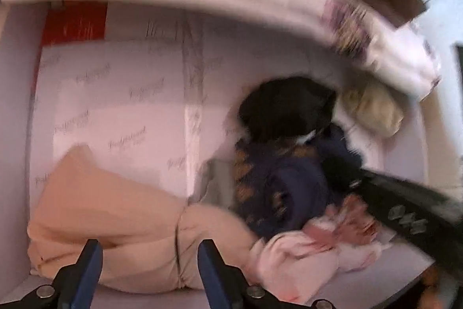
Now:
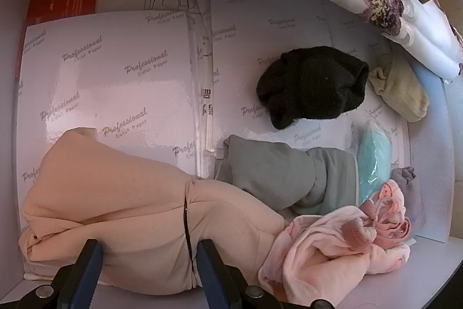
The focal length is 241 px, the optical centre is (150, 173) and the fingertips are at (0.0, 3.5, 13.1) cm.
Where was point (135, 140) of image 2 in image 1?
[135, 154]
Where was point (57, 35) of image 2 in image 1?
[70, 58]
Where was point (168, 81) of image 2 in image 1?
[164, 106]
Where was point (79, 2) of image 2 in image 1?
[90, 29]
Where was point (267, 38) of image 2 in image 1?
[250, 66]
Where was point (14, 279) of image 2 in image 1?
[21, 276]
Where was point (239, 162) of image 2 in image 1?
[223, 182]
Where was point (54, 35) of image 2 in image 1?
[67, 58]
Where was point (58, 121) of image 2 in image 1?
[69, 135]
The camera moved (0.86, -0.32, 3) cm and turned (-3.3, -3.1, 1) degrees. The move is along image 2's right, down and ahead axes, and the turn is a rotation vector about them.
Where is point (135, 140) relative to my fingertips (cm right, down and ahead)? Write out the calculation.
In image 1: (135, 154)
Lens distortion: too large to triangulate
Depth ≈ 15.4 cm
Right of the camera = (x - centre x) × depth / focal length = (135 - 150) × 15.4 / 241 = -1.0 cm
Down from the camera = (y - centre y) × depth / focal length = (140 - 173) × 15.4 / 241 = -2.1 cm
From the fingertips = (right, down, depth) - fingertips = (-1.0, -2.1, 15.4) - (0.0, 3.5, 13.1) = (-1.0, -5.6, 2.3) cm
Between the fingers? no
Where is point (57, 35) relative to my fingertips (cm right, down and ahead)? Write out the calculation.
In image 1: (70, 58)
Lens distortion: too large to triangulate
Depth ≈ 15.1 cm
Right of the camera ≈ -7.1 cm
Down from the camera ≈ -10.5 cm
From the fingertips = (right, down, depth) - fingertips = (-7.1, -10.5, 15.1) - (0.0, 3.5, 13.1) = (-7.1, -14.0, 2.0) cm
Between the fingers? no
